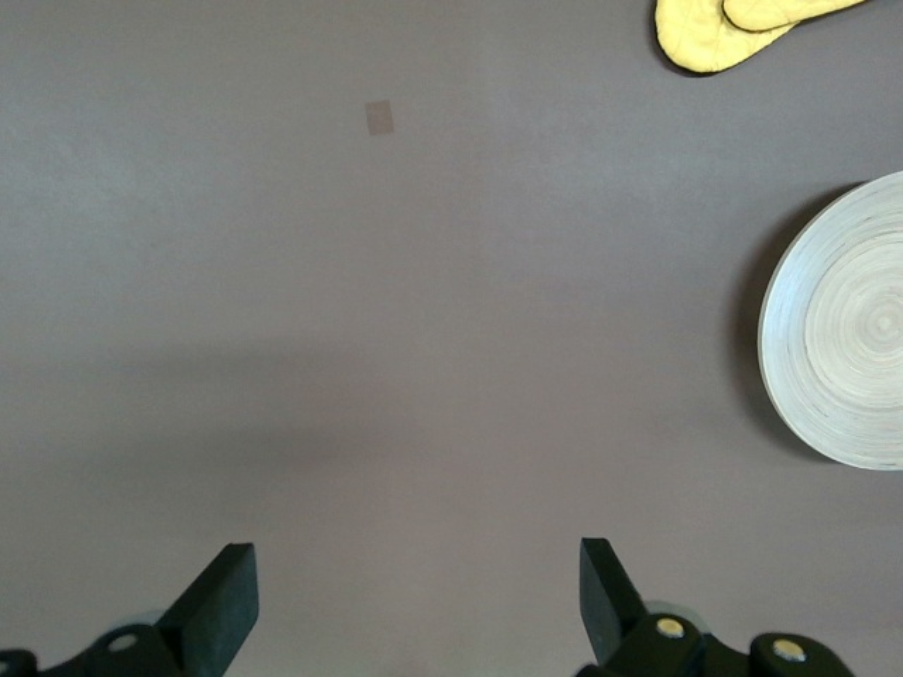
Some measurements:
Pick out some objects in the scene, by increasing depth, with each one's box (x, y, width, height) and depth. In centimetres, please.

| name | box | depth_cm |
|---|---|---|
| yellow oven mitt | [655, 0, 138, 73] | 49.4 |
| round white plate | [759, 172, 144, 298] | 54.1 |

